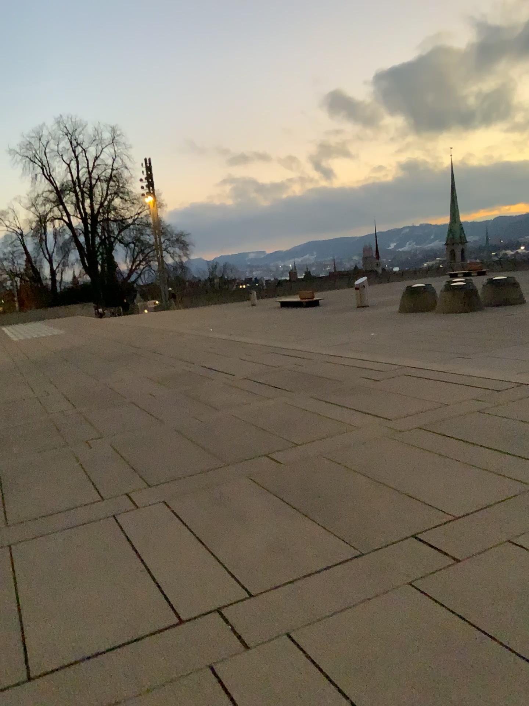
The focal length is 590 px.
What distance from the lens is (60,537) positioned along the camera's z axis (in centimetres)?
413

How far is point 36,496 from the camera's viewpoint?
4945 millimetres

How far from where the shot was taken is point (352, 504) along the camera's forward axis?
4168 millimetres

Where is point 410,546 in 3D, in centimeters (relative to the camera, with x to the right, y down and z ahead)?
(88, 120, 349)

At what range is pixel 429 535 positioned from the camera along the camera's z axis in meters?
3.59

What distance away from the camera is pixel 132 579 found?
348 cm

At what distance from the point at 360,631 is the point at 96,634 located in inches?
52.2

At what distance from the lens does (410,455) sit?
4.97 m

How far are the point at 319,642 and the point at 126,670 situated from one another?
89cm

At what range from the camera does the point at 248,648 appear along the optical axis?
273 cm

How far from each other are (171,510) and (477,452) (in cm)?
249

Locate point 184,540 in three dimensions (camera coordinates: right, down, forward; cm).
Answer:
(-52, 130, 390)

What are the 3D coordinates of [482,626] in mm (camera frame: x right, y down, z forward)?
(1004, 1286, 2688)

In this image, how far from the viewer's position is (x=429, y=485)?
170 inches

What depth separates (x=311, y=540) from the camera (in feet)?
12.2
